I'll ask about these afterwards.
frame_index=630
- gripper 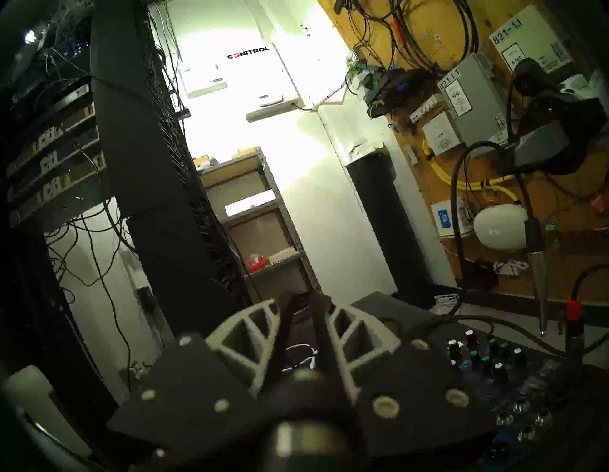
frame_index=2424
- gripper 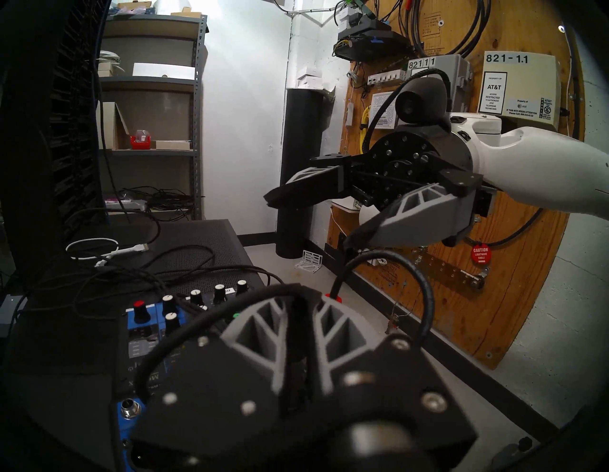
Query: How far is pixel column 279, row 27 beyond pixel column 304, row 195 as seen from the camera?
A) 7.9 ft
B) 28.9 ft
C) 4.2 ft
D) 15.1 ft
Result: C
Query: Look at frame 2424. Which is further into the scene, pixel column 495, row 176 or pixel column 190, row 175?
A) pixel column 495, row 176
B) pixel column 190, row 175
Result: B
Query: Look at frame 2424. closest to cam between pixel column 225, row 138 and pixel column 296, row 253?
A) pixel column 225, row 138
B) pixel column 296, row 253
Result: A
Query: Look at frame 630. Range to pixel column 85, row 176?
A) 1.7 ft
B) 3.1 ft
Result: A
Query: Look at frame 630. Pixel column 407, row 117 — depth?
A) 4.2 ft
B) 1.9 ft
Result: A
